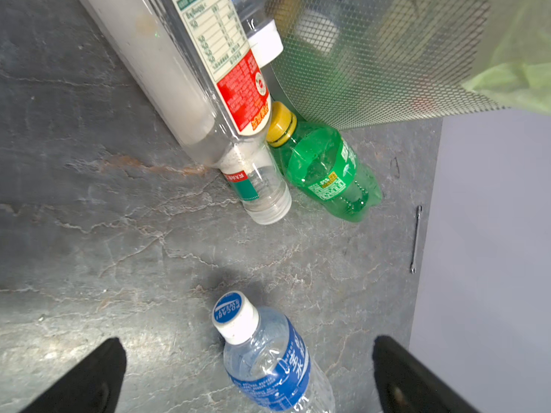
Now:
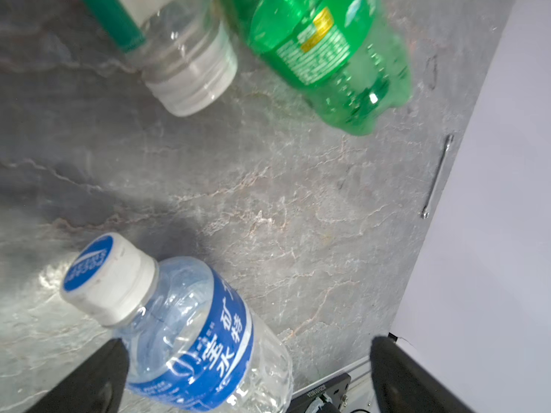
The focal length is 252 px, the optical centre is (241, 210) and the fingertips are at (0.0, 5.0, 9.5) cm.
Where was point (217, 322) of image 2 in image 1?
[293, 343]
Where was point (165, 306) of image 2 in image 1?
[264, 335]
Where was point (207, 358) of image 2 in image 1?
[292, 363]
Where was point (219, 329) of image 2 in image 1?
[295, 347]
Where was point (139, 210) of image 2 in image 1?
[233, 278]
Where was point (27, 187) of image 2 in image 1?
[188, 268]
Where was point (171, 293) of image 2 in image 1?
[266, 326]
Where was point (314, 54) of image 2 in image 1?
[328, 188]
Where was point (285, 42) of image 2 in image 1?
[313, 184]
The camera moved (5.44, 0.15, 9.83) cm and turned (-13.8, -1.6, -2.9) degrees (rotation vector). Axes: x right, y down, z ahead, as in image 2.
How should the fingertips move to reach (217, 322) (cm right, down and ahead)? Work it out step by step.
In image 1: (293, 343)
Lens distortion: small
With the camera's turn undone = (293, 343) rotated by (13.8, 1.6, 2.9) degrees = (291, 276)
Parallax in x = 291 − 217 = 74 px
Pixels from centre = 291 − 241 = 50 px
Depth = (focal length × move right − pixels from centre × move ahead) / parallax = (252 × 5.44 − 50 × 9.83) / 74 = (1370.88 − 491.5) / 74 = 879.38 / 74 = 11.9 cm
Right of the camera ≈ -1.1 cm
Down from the camera ≈ 5.0 cm
From the fingertips = (right, down, depth) − fingertips = (-1.1, 5.0, 11.9) − (0.0, 5.0, 9.5) = (-1.1, 0.0, 2.4) cm
Between the fingers? no
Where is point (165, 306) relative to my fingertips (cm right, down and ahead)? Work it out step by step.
In image 1: (264, 335)
Lens distortion: small
With the camera's turn undone = (264, 335) rotated by (13.8, 1.6, 2.9) degrees = (265, 268)
Parallax in x = 265 − 165 = 100 px
Pixels from centre = 265 − 241 = 24 px
Depth = (focal length × move right − pixels from centre × move ahead) / parallax = (252 × 5.44 − 24 × 9.83) / 100 = (1370.88 − 235.92) / 100 = 1134.96 / 100 = 11.3 cm
Right of the camera ≈ -3.4 cm
Down from the camera ≈ 4.0 cm
From the fingertips = (right, down, depth) − fingertips = (-3.4, 4.0, 11.3) − (0.0, 5.0, 9.5) = (-3.4, -1.0, 1.8) cm
Between the fingers? no
